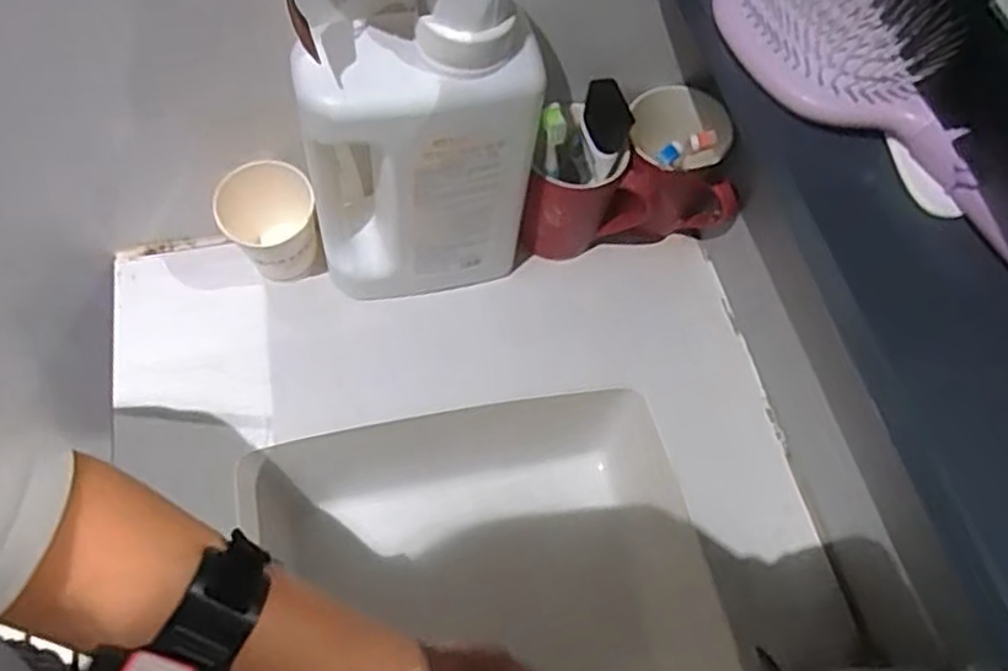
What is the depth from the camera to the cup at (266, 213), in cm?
64.3
